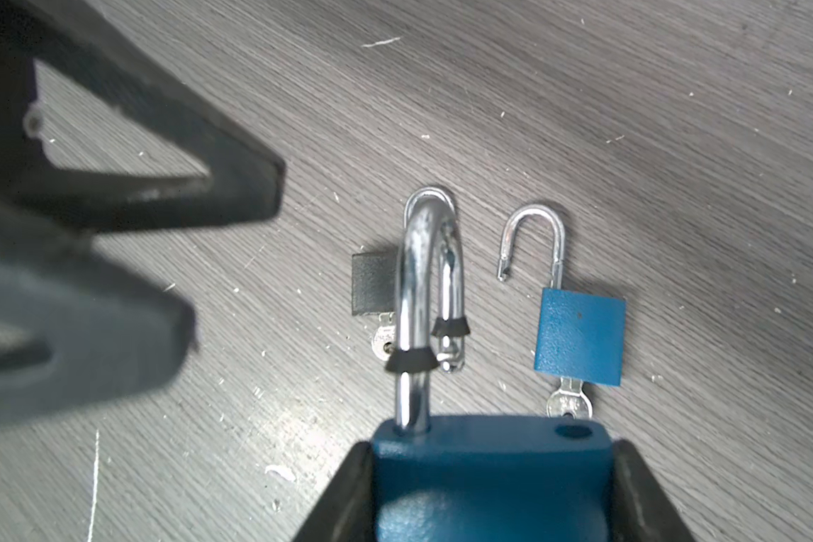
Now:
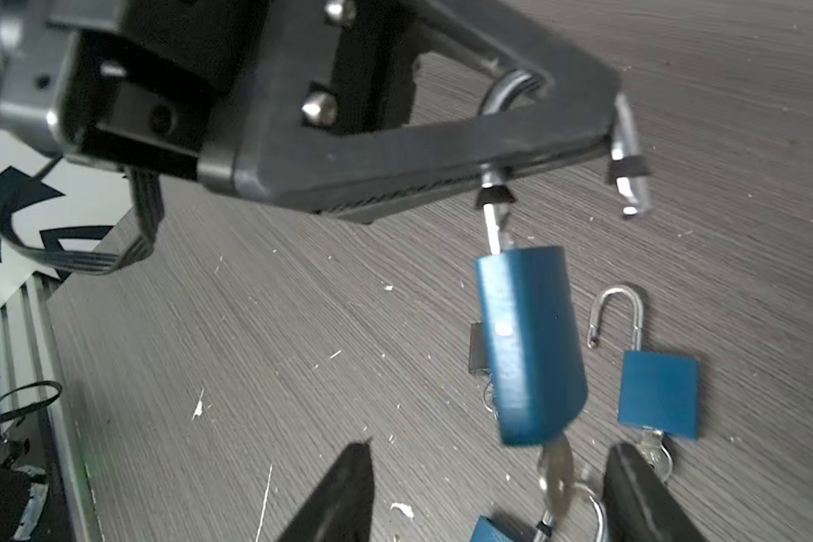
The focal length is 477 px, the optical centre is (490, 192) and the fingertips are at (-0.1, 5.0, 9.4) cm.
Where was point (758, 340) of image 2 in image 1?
[688, 270]
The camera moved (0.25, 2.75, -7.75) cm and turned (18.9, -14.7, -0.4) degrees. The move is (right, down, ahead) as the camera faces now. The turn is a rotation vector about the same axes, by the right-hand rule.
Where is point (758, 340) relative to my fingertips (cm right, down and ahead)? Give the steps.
Same point in image 1: (688, 270)
Lens distortion: small
Without the rotation = (688, 270) rotated by (-18.9, 14.7, 0.4) degrees = (894, 482)
Disparity in y = 482 - 340 = 142 px
Pixels from centre = 482 - 192 = 290 px
Depth = (focal length * move down - pixels from centre * move ahead) / disparity = (477 * 2.75 - 290 * (-7.75)) / 142 = (1311.75 - (-2247.5)) / 142 = 3559.25 / 142 = 25.1 cm
Right of the camera ≈ 14.2 cm
Down from the camera ≈ 7.3 cm
From the fingertips = (right, down, depth) - fingertips = (14.2, 7.3, 25.1) - (-0.1, 5.0, 9.4) = (14.3, 2.3, 15.7) cm
Would closing now pinch that exact spot? no
